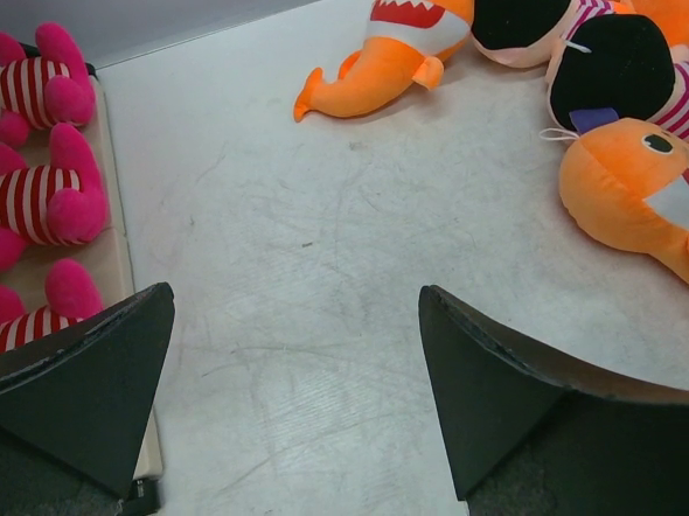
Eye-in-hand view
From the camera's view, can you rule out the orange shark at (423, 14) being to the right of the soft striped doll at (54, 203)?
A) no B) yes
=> A
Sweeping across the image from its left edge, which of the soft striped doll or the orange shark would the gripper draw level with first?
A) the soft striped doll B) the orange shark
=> A
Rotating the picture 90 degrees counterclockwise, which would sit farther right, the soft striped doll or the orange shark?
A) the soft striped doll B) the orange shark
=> A
